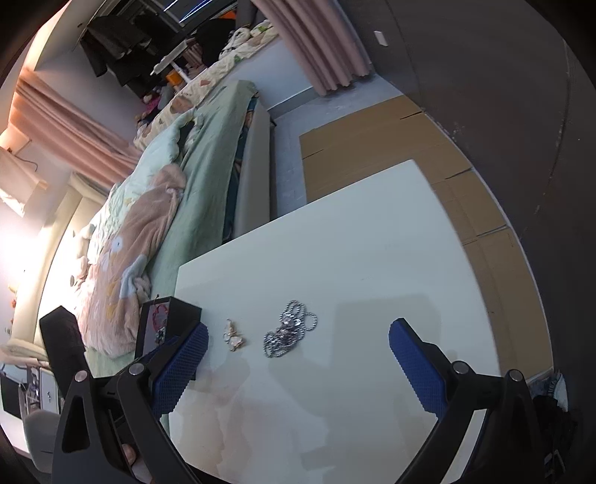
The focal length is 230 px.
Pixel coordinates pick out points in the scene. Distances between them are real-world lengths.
How far are the point at 481,334 and the point at 112,293 from each other?
Approximately 0.670m.
How far are the point at 213,371 and the point at 220,118 from each other?
Approximately 0.964m.
How far are the point at 306,196 and the point at 221,111 from each other?
Approximately 0.585m.
Would you say the point at 481,334 lies more than 0.06m from where the camera is? (yes/no)
Yes
